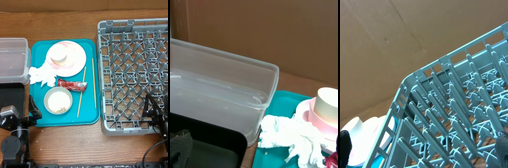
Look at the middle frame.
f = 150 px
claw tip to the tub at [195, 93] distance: 0.21 meters
